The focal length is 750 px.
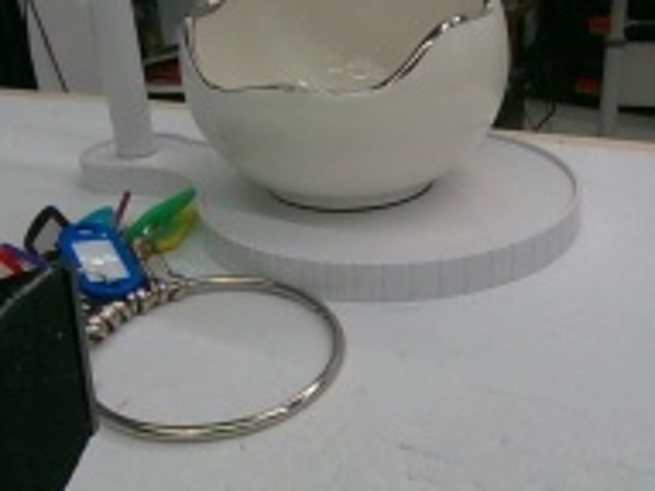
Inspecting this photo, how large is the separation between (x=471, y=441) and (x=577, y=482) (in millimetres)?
29

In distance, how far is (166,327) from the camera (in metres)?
0.260

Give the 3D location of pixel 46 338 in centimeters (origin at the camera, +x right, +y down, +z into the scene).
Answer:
(-3.1, 1.0, 8.4)

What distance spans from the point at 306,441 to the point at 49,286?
5.01 inches

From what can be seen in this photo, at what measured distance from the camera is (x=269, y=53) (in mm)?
350

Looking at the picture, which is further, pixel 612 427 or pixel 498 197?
pixel 498 197

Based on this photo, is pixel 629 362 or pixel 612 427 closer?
pixel 612 427

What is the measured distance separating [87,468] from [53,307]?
126 millimetres

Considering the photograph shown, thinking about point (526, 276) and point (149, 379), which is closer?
point (149, 379)

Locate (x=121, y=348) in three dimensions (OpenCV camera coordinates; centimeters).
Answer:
(-6.8, 3.4, 25.1)

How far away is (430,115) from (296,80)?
0.342 ft

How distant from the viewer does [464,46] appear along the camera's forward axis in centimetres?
26.8

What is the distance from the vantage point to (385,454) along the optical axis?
19.3cm

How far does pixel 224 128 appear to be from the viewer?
28.5cm

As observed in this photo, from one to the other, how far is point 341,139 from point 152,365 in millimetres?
102

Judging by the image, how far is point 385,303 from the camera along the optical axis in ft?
0.871

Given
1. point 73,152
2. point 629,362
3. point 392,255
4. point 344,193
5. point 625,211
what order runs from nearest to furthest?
point 629,362 < point 392,255 < point 344,193 < point 625,211 < point 73,152

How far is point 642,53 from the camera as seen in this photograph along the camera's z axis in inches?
68.19

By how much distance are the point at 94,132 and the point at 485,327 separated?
324 mm

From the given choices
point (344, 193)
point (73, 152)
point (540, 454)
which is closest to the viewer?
point (540, 454)

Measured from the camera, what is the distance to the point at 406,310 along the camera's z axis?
259mm

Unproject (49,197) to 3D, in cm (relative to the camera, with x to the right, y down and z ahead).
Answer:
(-13.6, -2.3, 37.3)

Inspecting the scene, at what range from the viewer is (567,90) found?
229.3cm
